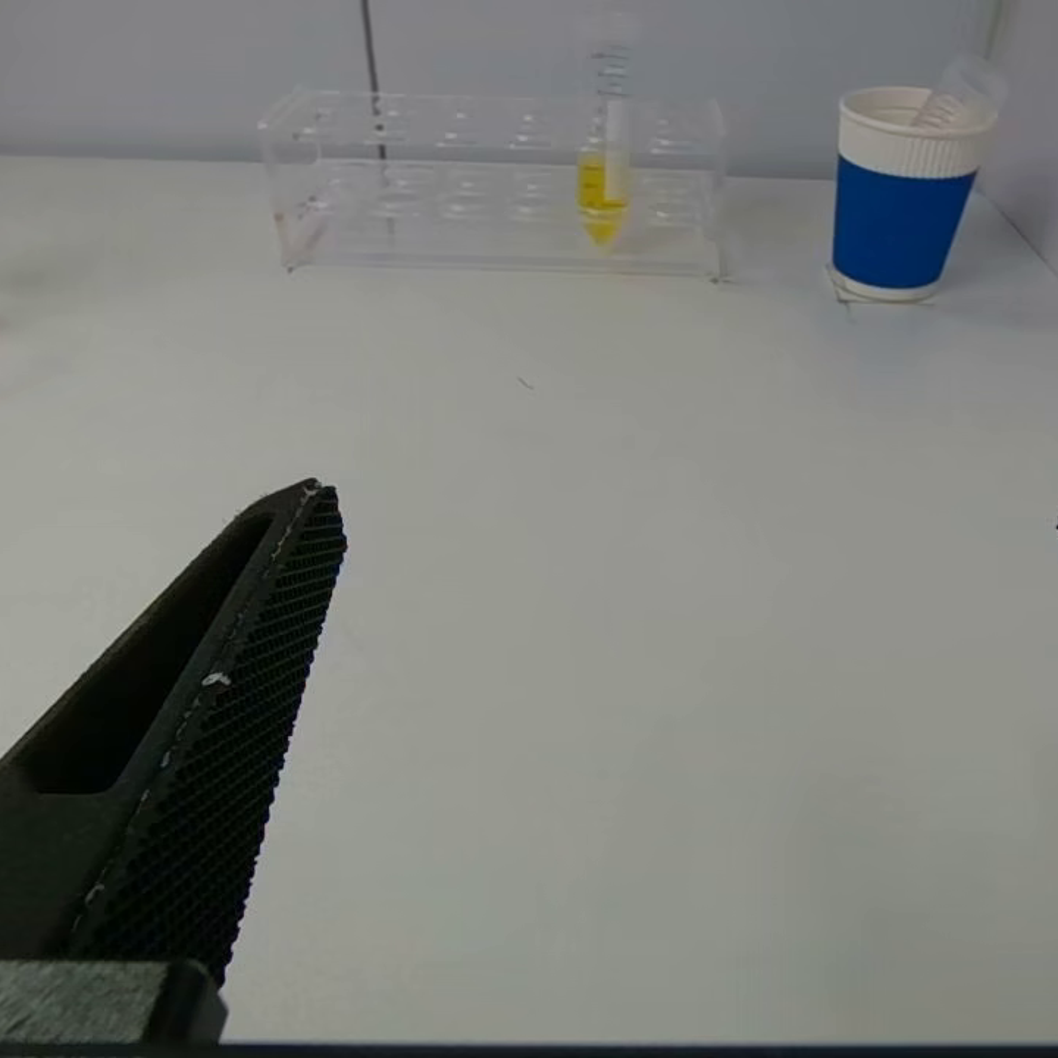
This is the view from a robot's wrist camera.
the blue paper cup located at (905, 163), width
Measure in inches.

~2.5 inches.

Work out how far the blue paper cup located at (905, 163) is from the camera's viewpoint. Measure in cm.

~45.3 centimeters.

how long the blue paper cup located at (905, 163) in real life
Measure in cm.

~11.1 centimeters.

